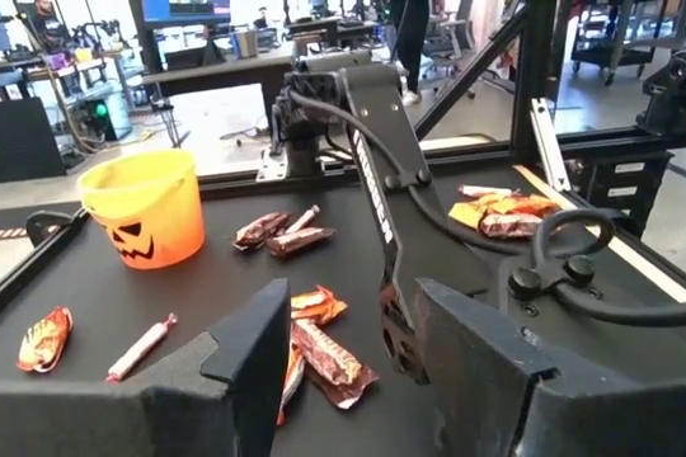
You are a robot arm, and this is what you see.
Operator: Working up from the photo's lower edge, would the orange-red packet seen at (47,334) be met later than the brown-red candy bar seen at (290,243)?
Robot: no
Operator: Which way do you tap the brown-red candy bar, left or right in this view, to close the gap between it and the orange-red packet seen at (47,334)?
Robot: left
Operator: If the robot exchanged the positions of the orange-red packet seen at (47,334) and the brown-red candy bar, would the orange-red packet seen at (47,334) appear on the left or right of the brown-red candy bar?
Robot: right
